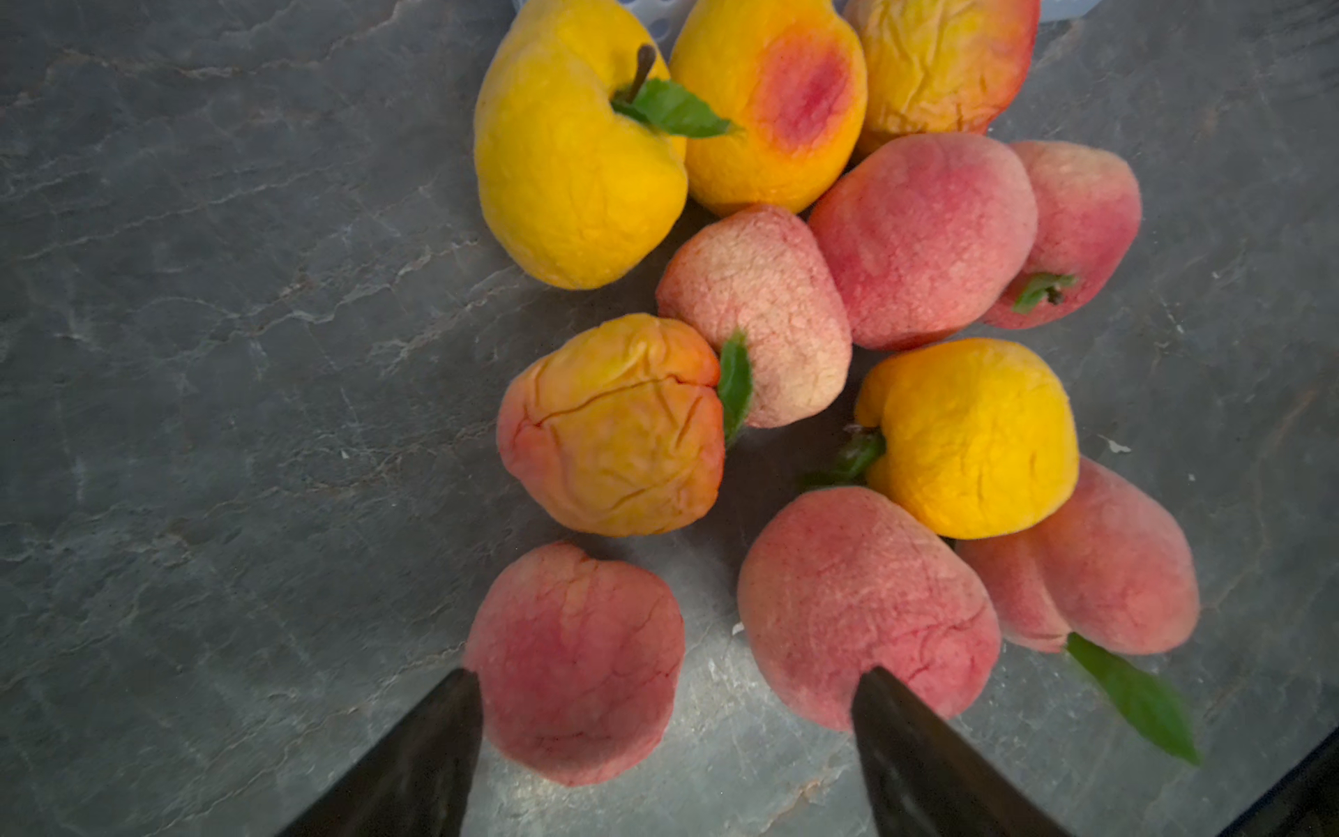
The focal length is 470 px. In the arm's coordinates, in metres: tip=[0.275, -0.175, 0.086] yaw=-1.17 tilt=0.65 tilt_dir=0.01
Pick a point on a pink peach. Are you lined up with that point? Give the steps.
Pink peach: pixel (575, 663)
Where the gripper would land if lowered straight down: (635, 643)
Offset right in the image ≈ -0.016 m
Offset up in the image ≈ -0.002 m
Image right, in the arm's axes = (cos(yaw), sin(yaw)) = (cos(-1.17), sin(-1.17)) = (0.390, -0.921)
Image up, in the arm's axes = (-sin(yaw), cos(yaw)) = (0.921, 0.390)
Move = offset right × image right + offset up × image up = -0.016 × (0.390, -0.921) + (-0.002) × (0.921, 0.390) = (-0.008, 0.014) m
Target = tip + move = (0.275, -0.175) + (-0.008, 0.014) = (0.267, -0.161) m
Distance to move = √((-0.008)² + 0.014²) = 0.016 m
Lined up (within 0.02 m)? 0.016 < 0.02, so yes
